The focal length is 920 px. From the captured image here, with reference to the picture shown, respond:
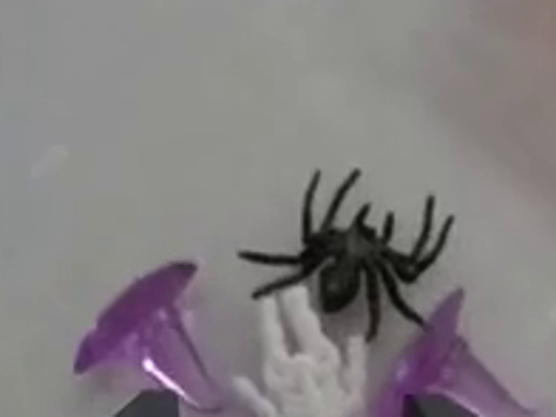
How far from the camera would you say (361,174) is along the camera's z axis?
159 millimetres

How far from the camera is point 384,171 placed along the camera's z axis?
0.521 ft

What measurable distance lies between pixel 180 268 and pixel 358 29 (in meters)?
0.060

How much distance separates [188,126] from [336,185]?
0.095 feet

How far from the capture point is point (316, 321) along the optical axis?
0.140m

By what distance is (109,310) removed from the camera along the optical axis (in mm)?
144

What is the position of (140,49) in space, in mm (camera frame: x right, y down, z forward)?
(-26, -30, 176)

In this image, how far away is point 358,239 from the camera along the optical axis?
151mm

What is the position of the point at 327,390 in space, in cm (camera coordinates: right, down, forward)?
(0.7, 2.7, 13.5)

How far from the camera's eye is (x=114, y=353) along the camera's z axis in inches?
5.55

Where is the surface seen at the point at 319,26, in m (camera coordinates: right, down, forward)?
(0.007, -0.034, 0.178)

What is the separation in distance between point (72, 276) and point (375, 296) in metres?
0.049

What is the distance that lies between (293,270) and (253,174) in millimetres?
20

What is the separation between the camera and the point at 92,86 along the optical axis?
171 mm

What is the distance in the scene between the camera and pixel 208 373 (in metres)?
0.139

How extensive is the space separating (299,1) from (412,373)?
0.079 meters

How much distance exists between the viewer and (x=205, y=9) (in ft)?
0.593
